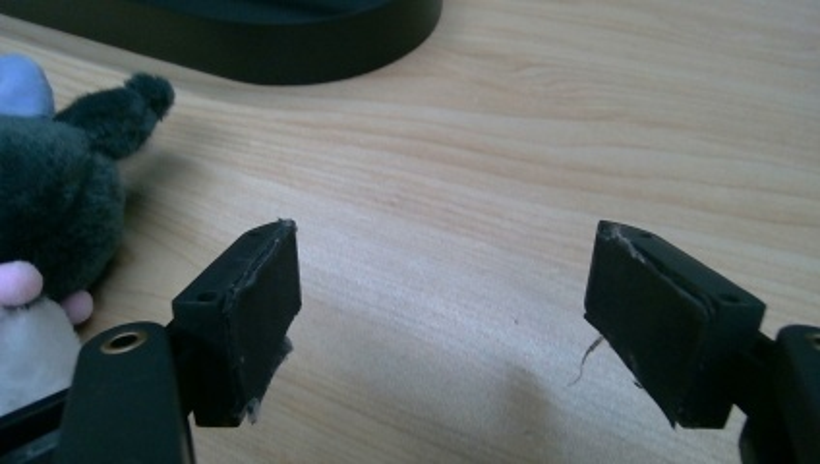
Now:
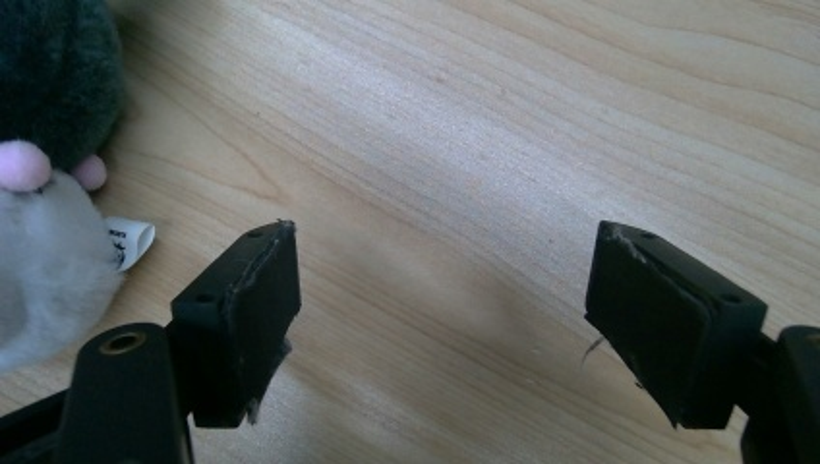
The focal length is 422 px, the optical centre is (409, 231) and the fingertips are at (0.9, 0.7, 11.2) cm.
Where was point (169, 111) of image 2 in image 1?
[159, 254]
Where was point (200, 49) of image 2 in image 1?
[191, 205]
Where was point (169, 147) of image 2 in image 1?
[154, 284]
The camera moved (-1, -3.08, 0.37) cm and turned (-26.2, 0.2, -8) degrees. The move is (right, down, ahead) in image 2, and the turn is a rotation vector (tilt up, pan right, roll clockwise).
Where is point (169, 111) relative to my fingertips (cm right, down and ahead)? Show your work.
Match in image 1: (159, 254)
Lens distortion: small
Without the rotation = (159, 254) rotated by (26.2, -0.2, 8) degrees = (144, 10)
Disparity in y = 10 − 111 = -101 px
Pixels from centre = 10 − 231 = -221 px
Depth = (focal length × move down − pixels from centre × move ahead) / disparity = (422 × (-3.08) − (-221) × 0.37) / (-101) = (-1299.76 − (-81.77)) / (-101) = -1217.99 / (-101) = 12.1 cm
Right of the camera = (x − centre x) × depth / focal length = (169 − 409) × 12.1 / 422 = -6.9 cm
Down from the camera = (y − centre y) × depth / focal length = (111 − 231) × 12.1 / 422 = -3.4 cm
Offset = (right, down, depth) − fingertips = (-6.9, -3.4, 12.1) − (0.9, 0.7, 11.2) = (-7.8, -4.1, 0.9) cm
Is that point where the fingertips would close? no
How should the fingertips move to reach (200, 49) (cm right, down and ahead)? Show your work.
Match in image 1: (191, 205)
Lens distortion: small
Without the rotation = (191, 205) rotated by (26.2, -0.2, 8) degrees = (174, -48)
Disparity in y = -48 − 49 = -97 px
Pixels from centre = -48 − 231 = -279 px
Depth = (focal length × move down − pixels from centre × move ahead) / disparity = (422 × (-3.08) − (-279) × 0.37) / (-97) = (-1299.76 − (-103.23)) / (-97) = -1196.53 / (-97) = 12.3 cm
Right of the camera = (x − centre x) × depth / focal length = (200 − 409) × 12.3 / 422 = -6.1 cm
Down from the camera = (y − centre y) × depth / focal length = (49 − 231) × 12.3 / 422 = -5.3 cm
Offset = (right, down, depth) − fingertips = (-6.1, -5.3, 12.3) − (0.9, 0.7, 11.2) = (-7.0, -6.0, 1.1) cm
Is that point where the fingertips would close? no
